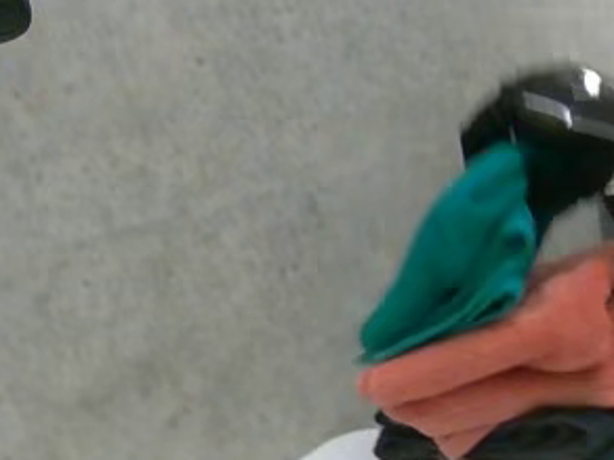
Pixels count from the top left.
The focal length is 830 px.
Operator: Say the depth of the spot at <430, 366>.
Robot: 60.4 cm.
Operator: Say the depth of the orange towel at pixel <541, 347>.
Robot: 55.1 cm.
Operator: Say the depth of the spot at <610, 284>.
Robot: 55.8 cm.
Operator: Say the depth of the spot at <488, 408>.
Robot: 59.1 cm.
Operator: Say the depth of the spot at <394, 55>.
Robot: 123.4 cm.
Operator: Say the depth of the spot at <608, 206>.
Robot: 174.9 cm.
